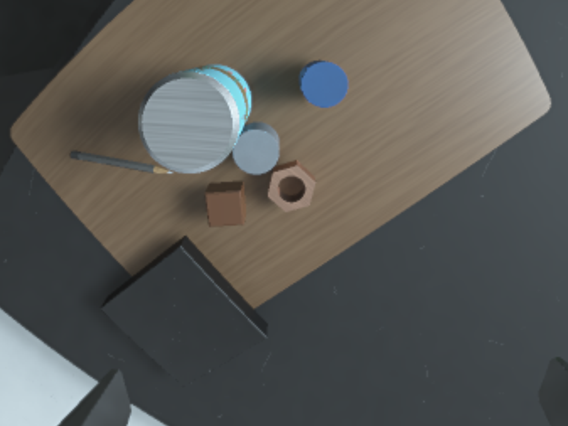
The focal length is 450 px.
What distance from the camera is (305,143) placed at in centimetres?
39.8

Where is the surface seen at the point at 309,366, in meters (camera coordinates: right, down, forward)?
(0.029, 0.176, 0.491)

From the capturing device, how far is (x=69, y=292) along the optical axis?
454 mm

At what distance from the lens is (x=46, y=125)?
38.7 cm

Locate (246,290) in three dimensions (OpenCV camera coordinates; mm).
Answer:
(-38, 79, 452)

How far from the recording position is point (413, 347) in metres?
0.484

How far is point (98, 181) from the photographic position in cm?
40.8

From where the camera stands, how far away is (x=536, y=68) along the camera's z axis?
37.0 cm

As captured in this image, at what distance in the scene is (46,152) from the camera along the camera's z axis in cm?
39.6

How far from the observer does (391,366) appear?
1.619 ft
